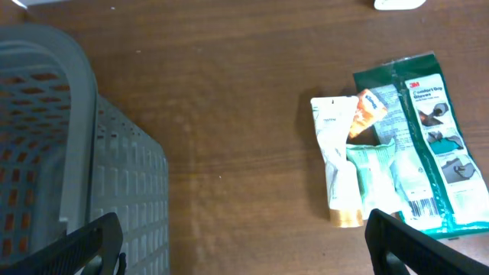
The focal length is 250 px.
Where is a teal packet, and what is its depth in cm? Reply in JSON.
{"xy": [437, 175], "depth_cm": 38.9}
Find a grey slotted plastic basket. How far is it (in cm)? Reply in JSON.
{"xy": [84, 167], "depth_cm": 16.6}
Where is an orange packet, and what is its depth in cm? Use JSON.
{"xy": [370, 113], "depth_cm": 40.9}
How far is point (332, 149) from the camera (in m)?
0.39
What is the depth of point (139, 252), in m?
0.29
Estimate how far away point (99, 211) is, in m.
0.21
